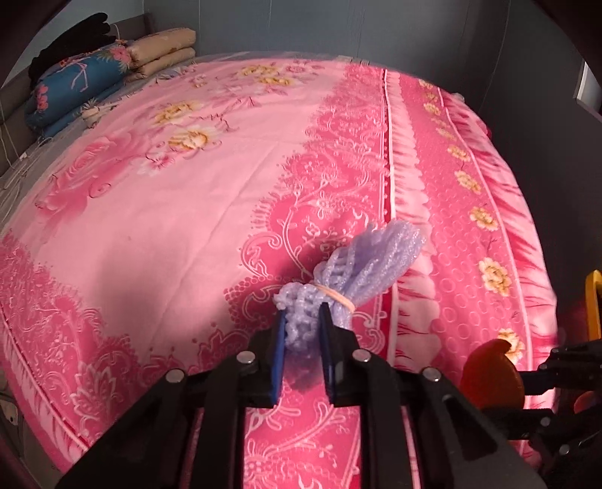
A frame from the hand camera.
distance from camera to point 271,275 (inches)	7.2
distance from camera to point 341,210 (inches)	9.1
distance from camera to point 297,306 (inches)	5.1
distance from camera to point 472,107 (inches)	38.2
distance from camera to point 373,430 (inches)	1.9
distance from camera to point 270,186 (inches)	9.7
